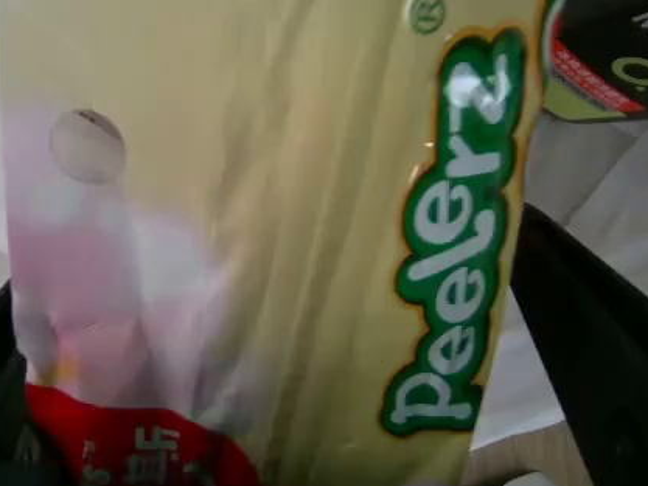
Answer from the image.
1. How far back from the lens is pixel (512, 370)?
approx. 17.0 cm
2. Is pixel (555, 483) at less than 12 cm from the camera?
no
3. Estimate, in the real 3D scene, the distance from pixel (555, 483) to pixel (512, 370).
approx. 10.8 cm
4. How distant is pixel (589, 27) from pixel (613, 17)?
approx. 0.6 cm
